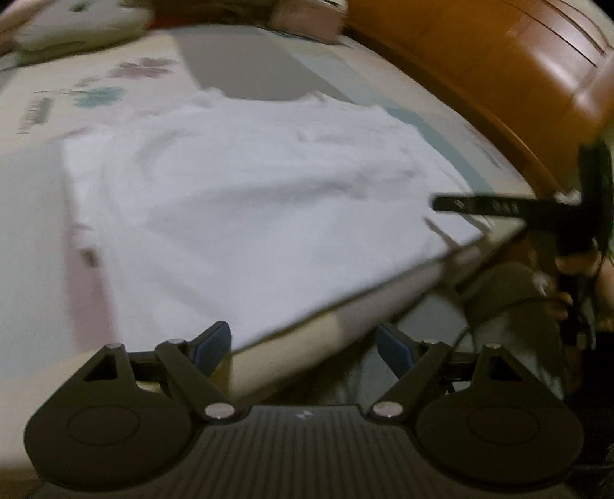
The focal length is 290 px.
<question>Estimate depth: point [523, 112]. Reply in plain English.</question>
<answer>The camera sees point [523, 112] at a depth of 53.7 centimetres.</answer>
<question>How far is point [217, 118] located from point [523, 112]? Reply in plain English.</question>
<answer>The vector from point [217, 118] to point [523, 112] has a length of 79.6 centimetres.</answer>
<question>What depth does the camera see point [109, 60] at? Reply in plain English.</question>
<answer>Seen from the camera, point [109, 60] lies at a depth of 31.0 centimetres.</answer>
